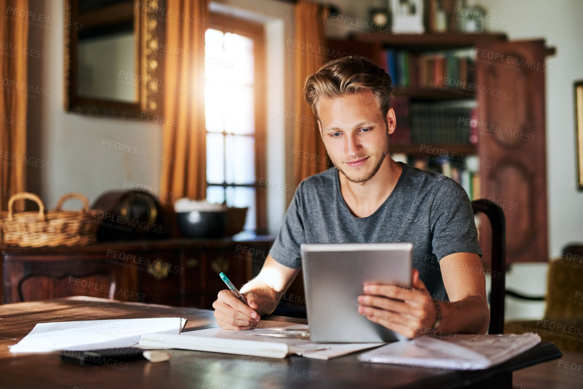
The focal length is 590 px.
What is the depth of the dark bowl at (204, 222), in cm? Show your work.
Edges: (177, 224), (225, 224)
Physical span ≈ 25.7 cm
Apparent span = 225 - 177 = 48 px
Distance = focal length · physical span / apparent span = 590 · 25.7 / 48 = 315.9 cm
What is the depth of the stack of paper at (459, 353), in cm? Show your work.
Edges: (360, 355), (527, 349)
Physical span ≈ 28.2 cm
Apparent span = √((527 - 360)² + (355 - 349)²) = 167 px
Distance = focal length · physical span / apparent span = 590 · 28.2 / 167 = 99.6 cm
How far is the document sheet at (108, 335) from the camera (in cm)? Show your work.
Edges: (23, 338), (181, 330)
Physical span ≈ 33.3 cm
Apparent span = √((181 - 23)² + (338 - 330)²) = 158 px
Distance = focal length · physical span / apparent span = 590 · 33.3 / 158 = 124.3 cm
